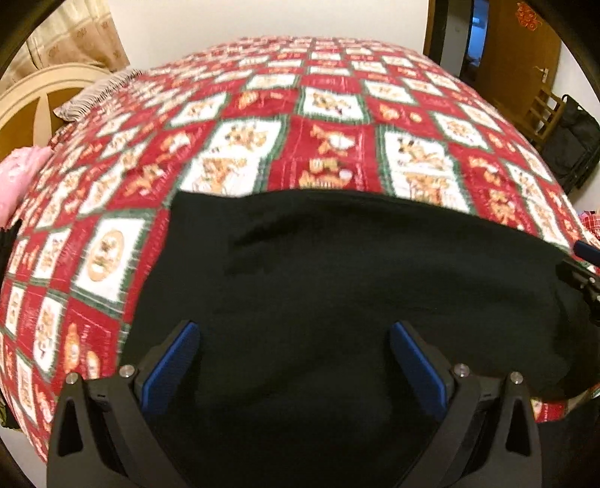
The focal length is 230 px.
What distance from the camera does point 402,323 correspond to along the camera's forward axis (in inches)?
4.06

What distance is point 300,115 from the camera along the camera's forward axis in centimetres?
23.3

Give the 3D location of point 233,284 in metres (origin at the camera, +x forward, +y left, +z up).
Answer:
(0.131, 0.035, -0.017)

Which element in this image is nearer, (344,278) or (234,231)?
(344,278)

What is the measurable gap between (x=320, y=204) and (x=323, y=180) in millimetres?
42

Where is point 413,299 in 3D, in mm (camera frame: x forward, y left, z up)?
(118, -70, -25)

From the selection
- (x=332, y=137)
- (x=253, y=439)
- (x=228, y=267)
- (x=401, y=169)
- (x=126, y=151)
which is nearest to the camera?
(x=253, y=439)

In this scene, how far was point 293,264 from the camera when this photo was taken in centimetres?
13.4

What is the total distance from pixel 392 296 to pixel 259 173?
14.1cm

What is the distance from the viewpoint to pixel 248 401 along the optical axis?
97mm

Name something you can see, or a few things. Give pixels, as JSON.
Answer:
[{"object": "cream headboard", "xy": [34, 101]}, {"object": "black bag", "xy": [574, 145]}, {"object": "chair", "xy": [544, 112]}, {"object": "striped pillow", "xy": [94, 94]}, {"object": "wooden door", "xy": [525, 52]}]

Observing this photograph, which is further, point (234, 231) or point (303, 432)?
point (234, 231)

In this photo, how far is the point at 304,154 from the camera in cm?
19.6

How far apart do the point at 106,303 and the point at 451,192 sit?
302 mm

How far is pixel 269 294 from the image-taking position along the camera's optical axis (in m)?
0.126

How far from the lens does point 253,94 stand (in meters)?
0.274

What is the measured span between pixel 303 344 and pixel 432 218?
12.0 centimetres

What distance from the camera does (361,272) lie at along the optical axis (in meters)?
0.126
